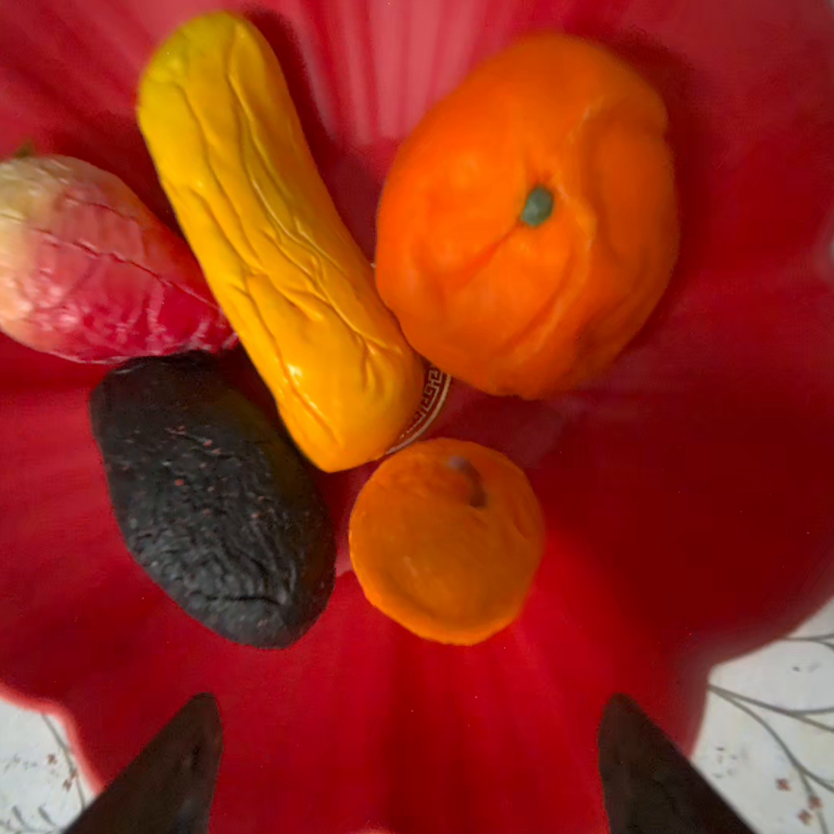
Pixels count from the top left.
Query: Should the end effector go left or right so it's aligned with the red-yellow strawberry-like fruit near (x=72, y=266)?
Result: left
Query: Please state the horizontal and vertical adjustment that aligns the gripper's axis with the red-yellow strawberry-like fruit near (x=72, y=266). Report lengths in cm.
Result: 8.1 cm to the left and 6.2 cm up
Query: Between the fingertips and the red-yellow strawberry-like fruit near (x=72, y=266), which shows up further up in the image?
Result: the red-yellow strawberry-like fruit near (x=72, y=266)
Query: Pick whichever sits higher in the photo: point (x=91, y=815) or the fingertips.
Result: the fingertips
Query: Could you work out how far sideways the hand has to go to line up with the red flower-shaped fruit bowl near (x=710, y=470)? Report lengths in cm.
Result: 7.7 cm to the right
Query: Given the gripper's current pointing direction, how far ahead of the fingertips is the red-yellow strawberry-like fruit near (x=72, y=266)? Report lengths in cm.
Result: 7.0 cm
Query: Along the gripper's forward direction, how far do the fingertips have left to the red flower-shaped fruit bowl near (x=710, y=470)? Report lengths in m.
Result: 0.050 m
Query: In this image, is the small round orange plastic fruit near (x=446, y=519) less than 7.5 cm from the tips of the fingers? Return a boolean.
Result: true
